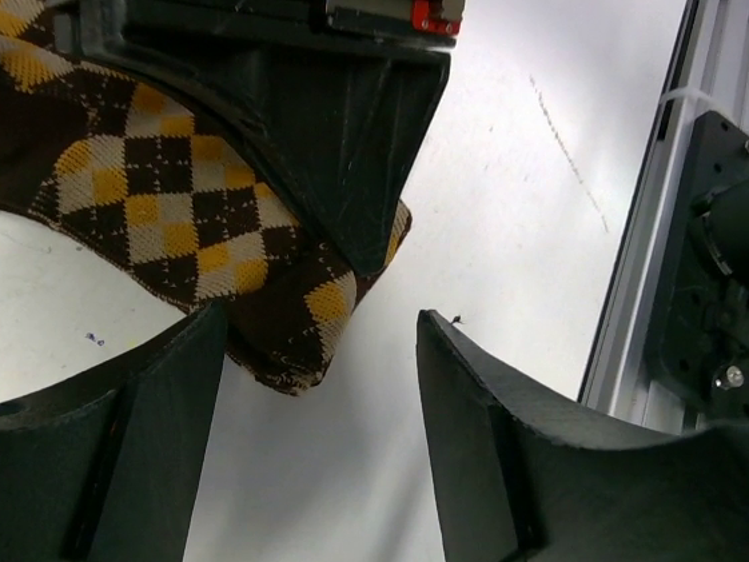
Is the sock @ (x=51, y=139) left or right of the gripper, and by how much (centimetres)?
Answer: Left by 9.8 cm
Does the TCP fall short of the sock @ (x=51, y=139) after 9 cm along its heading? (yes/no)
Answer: No
